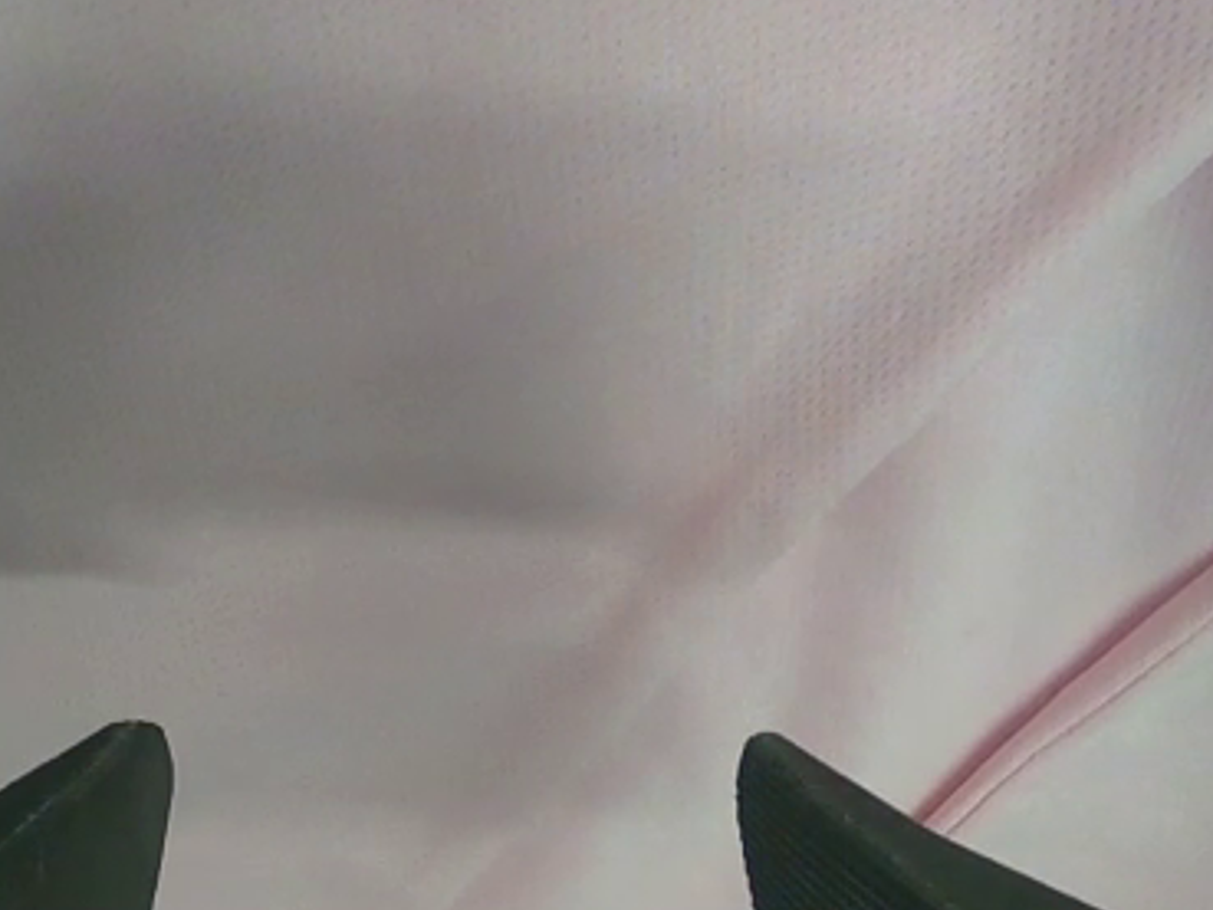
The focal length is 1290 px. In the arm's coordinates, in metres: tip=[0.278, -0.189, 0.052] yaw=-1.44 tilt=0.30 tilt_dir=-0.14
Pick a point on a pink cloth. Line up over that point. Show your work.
Pink cloth: at (504, 310)
Spot straight below the gripper: (424, 586)
Gap right in the picture ≈ 0.010 m
Gap up in the picture ≈ 0.041 m
Picture right, in the arm's axes = (cos(yaw), sin(yaw)) = (cos(-1.44), sin(-1.44)) = (0.130, -0.991)
Picture up, in the arm's axes = (-sin(yaw), cos(yaw)) = (0.991, 0.130)
Move = gap right × picture right + gap up × picture up = 0.010 × (0.130, -0.991) + 0.041 × (0.991, 0.130) = (0.042, -0.005) m
New position = tip + move = (0.278, -0.189) + (0.042, -0.005) = (0.320, -0.194) m
Distance to move = √(0.042² + (-0.005)²) = 0.042 m
Lined up to begin with (within 0.02 m)? 0.042 ≥ 0.02, so no
